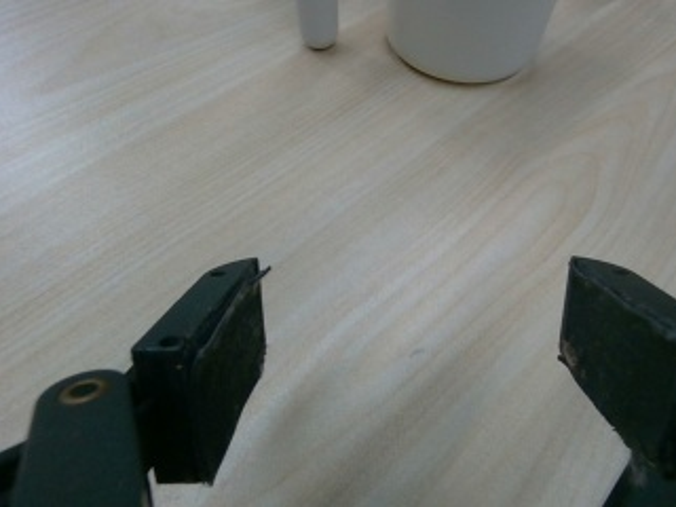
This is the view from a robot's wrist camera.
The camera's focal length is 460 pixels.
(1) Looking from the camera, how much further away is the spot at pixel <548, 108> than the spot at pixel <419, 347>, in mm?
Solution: Just about 56 millimetres.
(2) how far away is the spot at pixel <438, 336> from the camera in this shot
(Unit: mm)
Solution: 135 millimetres.
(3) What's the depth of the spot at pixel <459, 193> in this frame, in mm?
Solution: Estimated at 165 millimetres.
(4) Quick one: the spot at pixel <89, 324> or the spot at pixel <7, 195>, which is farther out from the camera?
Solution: It's the spot at pixel <7, 195>.
